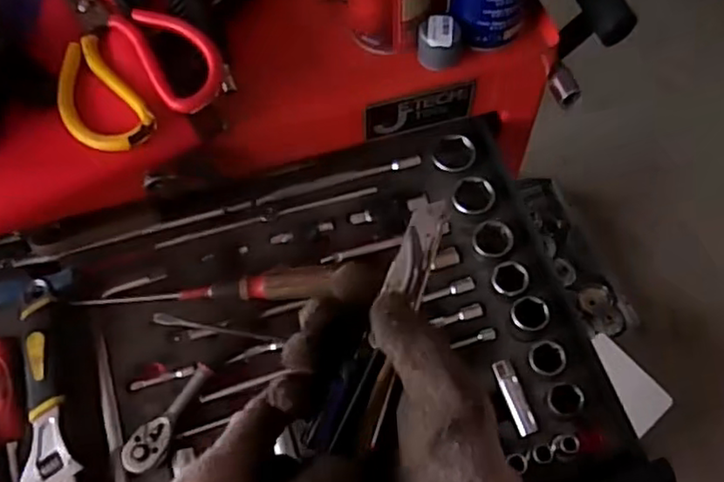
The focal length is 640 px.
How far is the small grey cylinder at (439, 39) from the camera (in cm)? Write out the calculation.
Edges: (438, 14), (438, 71)
Physical size ≈ 4.6 cm
Apparent size = 71 - 14 = 57 px
Distance from the camera = focal length * physical size / apparent size = 640 * 4.6 / 57 = 51.6 cm
